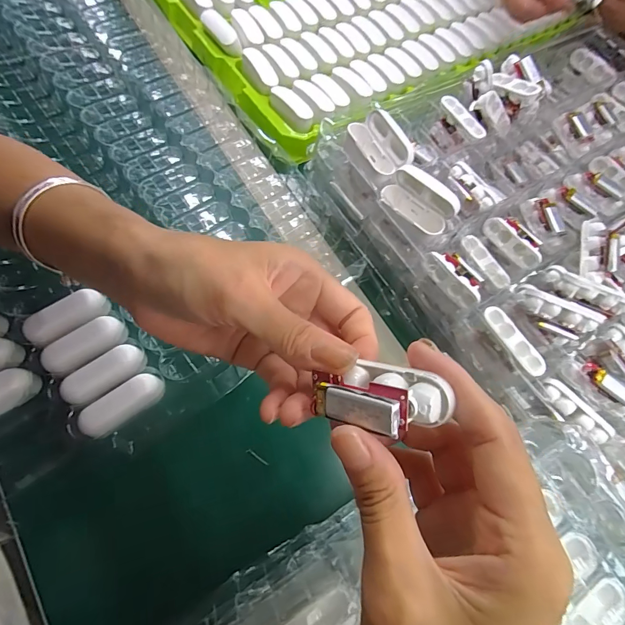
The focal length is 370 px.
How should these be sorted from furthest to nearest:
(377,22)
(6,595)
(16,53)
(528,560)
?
(377,22)
(16,53)
(6,595)
(528,560)

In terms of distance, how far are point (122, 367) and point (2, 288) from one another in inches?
5.05

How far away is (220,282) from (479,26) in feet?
2.104

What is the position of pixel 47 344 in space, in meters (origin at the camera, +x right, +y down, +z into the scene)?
(-0.211, 0.026, 0.297)

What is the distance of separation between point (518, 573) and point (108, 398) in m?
0.283

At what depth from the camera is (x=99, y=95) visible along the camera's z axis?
43.9 centimetres

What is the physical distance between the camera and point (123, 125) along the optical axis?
1.401 feet

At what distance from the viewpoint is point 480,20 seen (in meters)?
0.558

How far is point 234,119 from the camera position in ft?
1.480

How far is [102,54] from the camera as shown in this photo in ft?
1.483

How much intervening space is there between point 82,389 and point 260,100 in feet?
1.221

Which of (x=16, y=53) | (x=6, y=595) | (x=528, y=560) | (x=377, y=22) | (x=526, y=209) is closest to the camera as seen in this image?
(x=528, y=560)

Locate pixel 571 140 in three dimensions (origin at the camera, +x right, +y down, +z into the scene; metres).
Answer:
(0.302, -0.201, 0.435)

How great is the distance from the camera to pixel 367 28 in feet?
1.695

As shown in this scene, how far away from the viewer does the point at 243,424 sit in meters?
0.322

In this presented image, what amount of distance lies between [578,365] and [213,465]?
31.4cm

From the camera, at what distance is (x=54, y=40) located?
45.7 cm

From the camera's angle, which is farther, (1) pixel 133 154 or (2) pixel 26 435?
(1) pixel 133 154

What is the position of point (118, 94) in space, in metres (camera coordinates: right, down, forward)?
(-0.229, -0.258, 0.441)

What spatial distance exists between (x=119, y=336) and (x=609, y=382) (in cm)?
40.3

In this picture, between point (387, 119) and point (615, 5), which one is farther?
point (615, 5)

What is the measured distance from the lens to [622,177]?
0.410 metres

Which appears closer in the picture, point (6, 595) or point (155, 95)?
point (6, 595)
